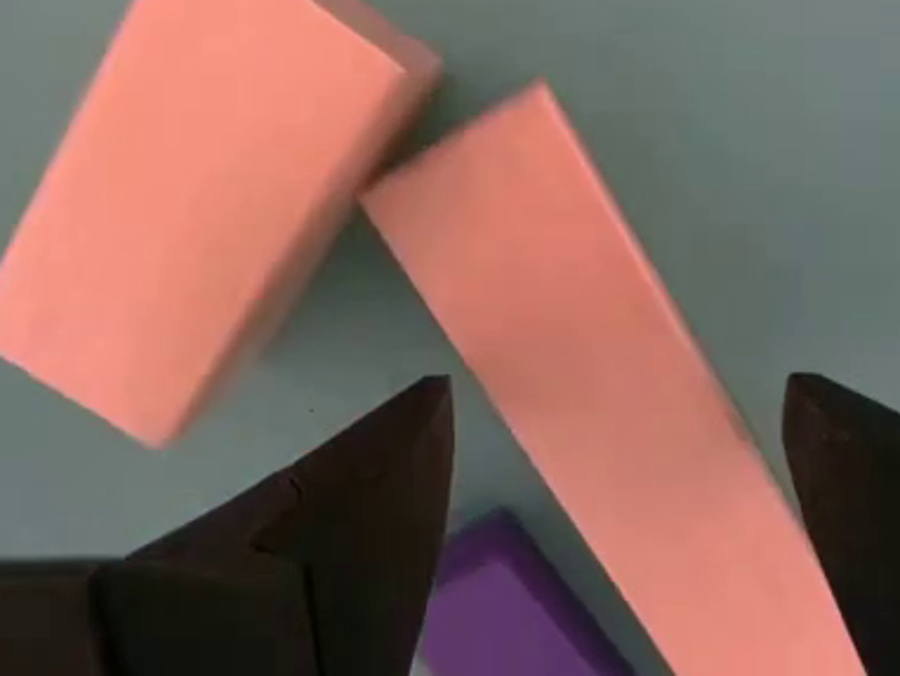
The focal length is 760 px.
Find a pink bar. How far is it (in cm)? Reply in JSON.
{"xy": [495, 213], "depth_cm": 9.7}
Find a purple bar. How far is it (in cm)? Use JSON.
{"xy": [517, 644], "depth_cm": 12.4}
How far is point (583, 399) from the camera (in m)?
0.105
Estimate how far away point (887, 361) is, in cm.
12.0
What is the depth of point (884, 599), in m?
0.080
